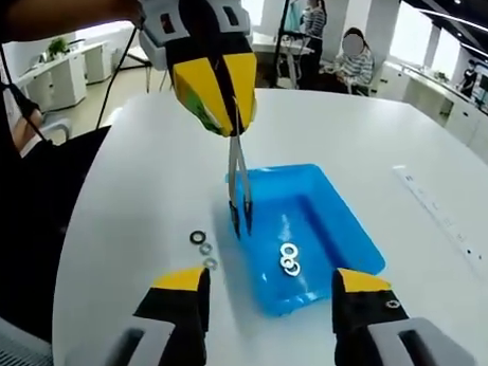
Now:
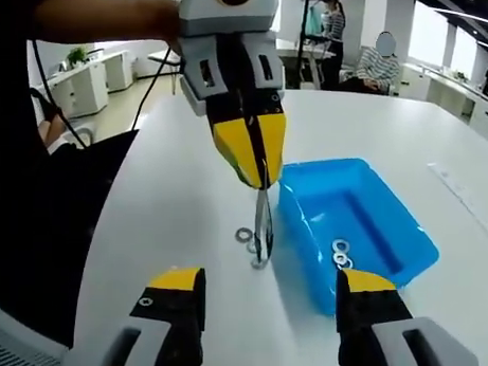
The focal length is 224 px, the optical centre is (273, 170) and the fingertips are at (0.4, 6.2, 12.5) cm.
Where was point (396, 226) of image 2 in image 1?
[344, 233]
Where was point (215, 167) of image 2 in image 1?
[177, 168]
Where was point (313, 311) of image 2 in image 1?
[260, 315]
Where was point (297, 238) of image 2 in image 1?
[248, 242]
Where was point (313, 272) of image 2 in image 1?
[261, 275]
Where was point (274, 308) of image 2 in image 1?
[223, 311]
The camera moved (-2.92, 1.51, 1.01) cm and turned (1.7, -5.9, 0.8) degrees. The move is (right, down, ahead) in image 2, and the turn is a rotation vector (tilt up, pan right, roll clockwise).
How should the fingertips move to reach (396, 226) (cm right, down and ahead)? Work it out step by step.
Same point in image 1: (344, 233)
Lens distortion: too large to triangulate
Depth: about 21.6 cm
Right of the camera: about 13.7 cm
Down from the camera: about 6.2 cm
From the fingertips = (right, down, depth) - fingertips = (13.7, 6.2, 21.6) - (0.4, 6.2, 12.5) = (13.3, 0.0, 9.1) cm
Is that point where the fingertips would close? no
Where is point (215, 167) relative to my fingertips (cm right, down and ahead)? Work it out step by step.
Same point in image 1: (177, 168)
Lens distortion: too large to triangulate
Depth: about 33.3 cm
Right of the camera: about -8.8 cm
Down from the camera: about -0.5 cm
From the fingertips = (right, down, depth) - fingertips = (-8.8, -0.5, 33.3) - (0.4, 6.2, 12.5) = (-9.2, -6.7, 20.8) cm
Is that point where the fingertips would close? no
